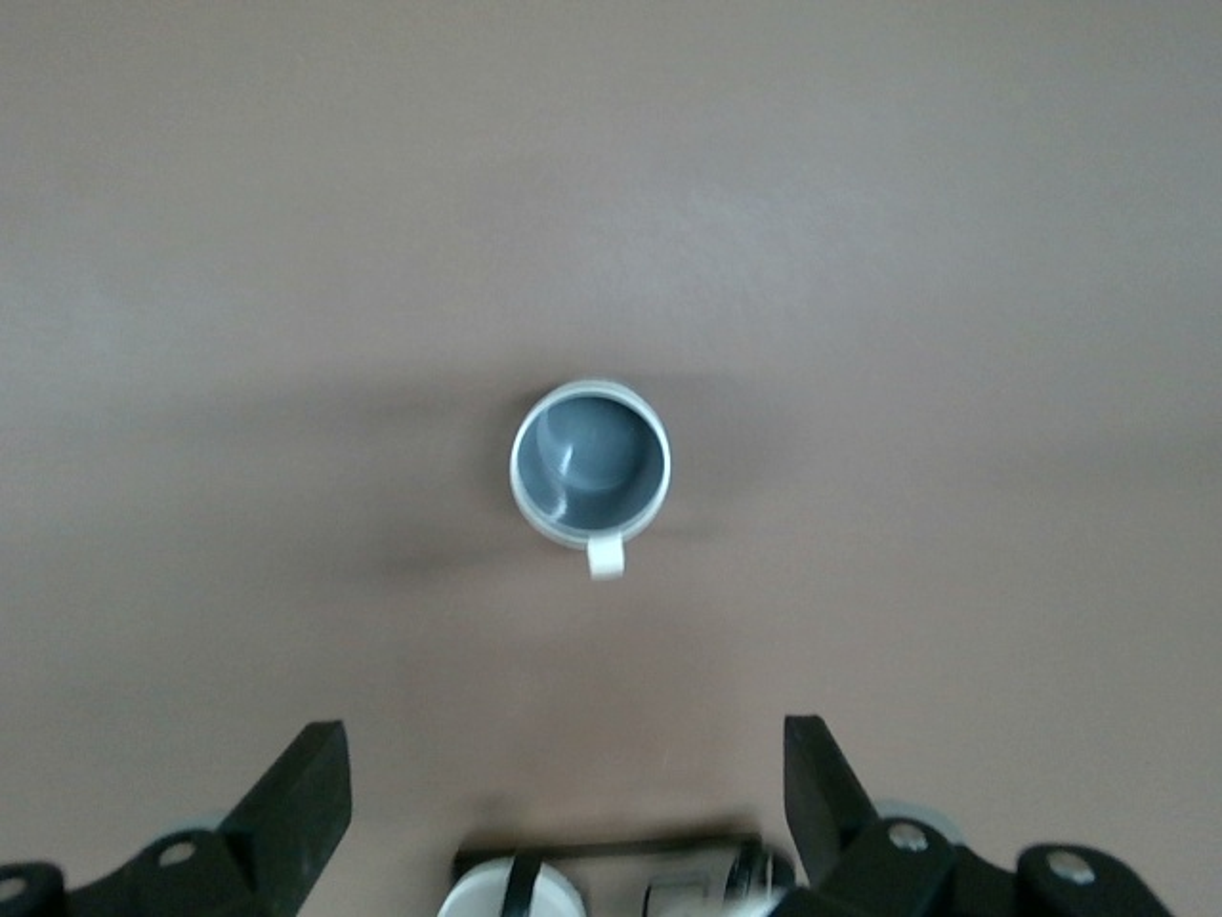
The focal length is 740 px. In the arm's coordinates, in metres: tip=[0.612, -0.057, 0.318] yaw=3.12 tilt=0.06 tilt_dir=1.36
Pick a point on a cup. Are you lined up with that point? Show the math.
Cup: at (592, 447)
Where the gripper would land: (599, 469)
Gap right in the picture ≈ -0.004 m
Gap up in the picture ≈ 0.014 m
Picture right, in the arm's axes = (cos(yaw), sin(yaw)) = (cos(3.12), sin(3.12)) = (-1.000, 0.022)
Picture up, in the arm's axes = (-sin(yaw), cos(yaw)) = (-0.022, -1.000)
Move = gap right × picture right + gap up × picture up = -0.004 × (-1.000, 0.022) + 0.014 × (-0.022, -1.000) = (0.004, -0.014) m
Goal = tip + move = (0.612, -0.057) + (0.004, -0.014) = (0.616, -0.071) m
Distance to move = √(0.004² + (-0.014)²) = 0.015 m
Lined up (within 0.02 m)? 0.015 < 0.02, so yes
